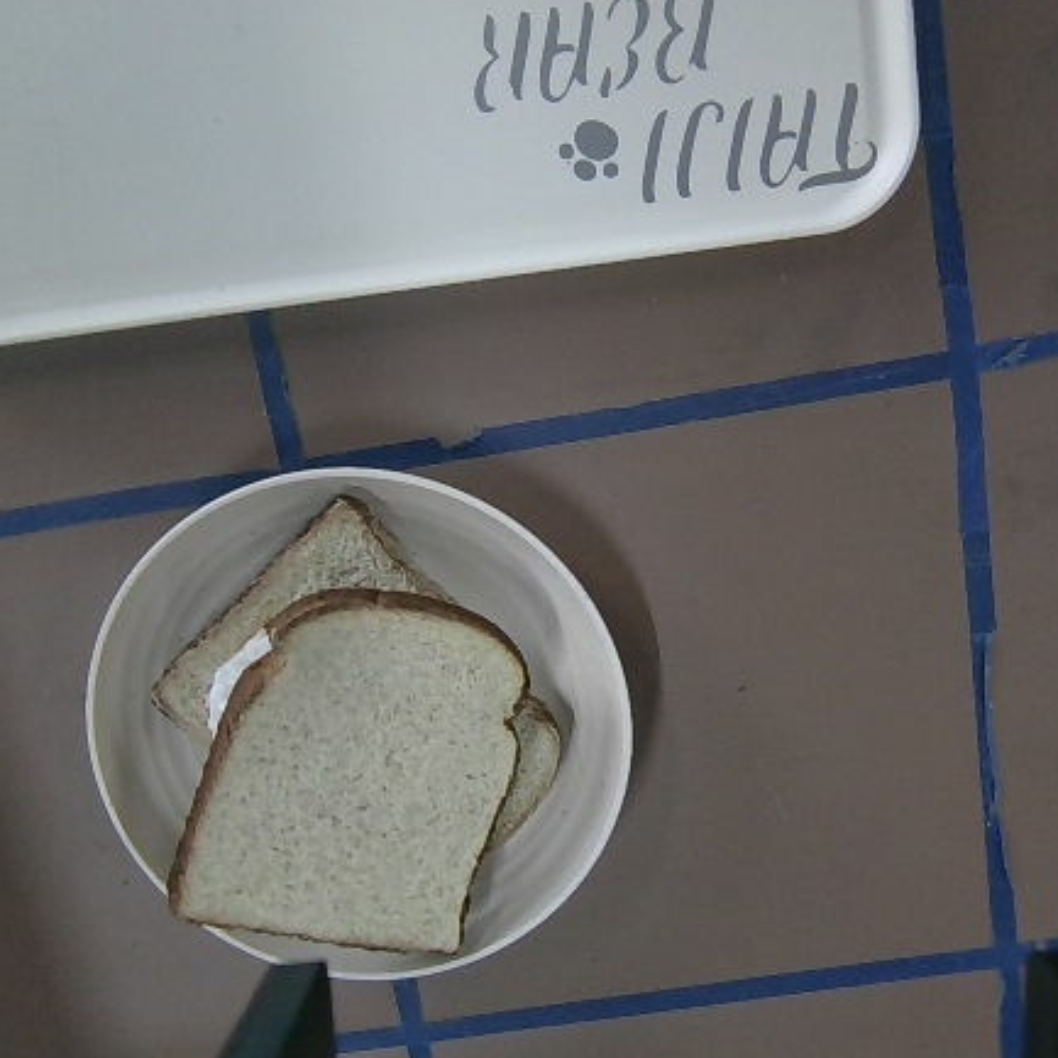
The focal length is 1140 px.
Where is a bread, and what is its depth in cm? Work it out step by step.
Location: (362, 761)
Endpoints: (306, 937), (413, 595)
Apparent span = √((413 - 306)² + (937 - 595)²) = 358 px
Actual span ≈ 13.3 cm
Depth = focal length · actual span / apparent span = 1140 · 13.3 / 358 = 42.4 cm
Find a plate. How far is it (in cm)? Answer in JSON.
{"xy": [475, 548], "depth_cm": 41.4}
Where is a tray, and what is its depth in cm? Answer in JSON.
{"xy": [35, 162], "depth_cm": 39.2}
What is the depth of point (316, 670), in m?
0.384
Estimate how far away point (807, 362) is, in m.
0.405
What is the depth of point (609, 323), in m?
0.403
